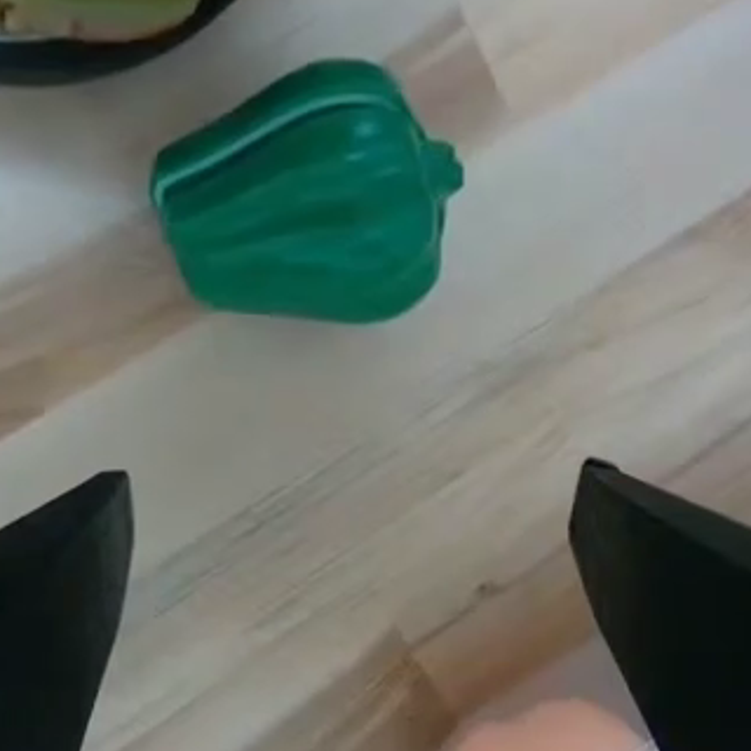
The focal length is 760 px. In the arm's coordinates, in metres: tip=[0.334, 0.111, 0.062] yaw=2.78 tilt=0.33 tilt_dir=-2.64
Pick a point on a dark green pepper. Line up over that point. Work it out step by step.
Dark green pepper: at (306, 193)
Going straight down, the gripper lands at: (256, 424)
Offset right in the picture ≈ 0.001 m
Offset up in the picture ≈ 0.048 m
Picture right, in the arm's axes = (cos(yaw), sin(yaw)) = (cos(2.78), sin(2.78)) = (-0.935, 0.354)
Picture up, in the arm's axes = (-sin(yaw), cos(yaw)) = (-0.354, -0.935)
Move = offset right × picture right + offset up × picture up = 0.001 × (-0.935, 0.354) + 0.048 × (-0.354, -0.935) = (-0.018, -0.045) m
New position = tip + move = (0.334, 0.111) + (-0.018, -0.045) = (0.316, 0.066) m
Length of the move = √((-0.018)² + (-0.045)²) = 0.048 m
Lined up before the move (within 0.02 m)? 0.048 ≥ 0.02, so no
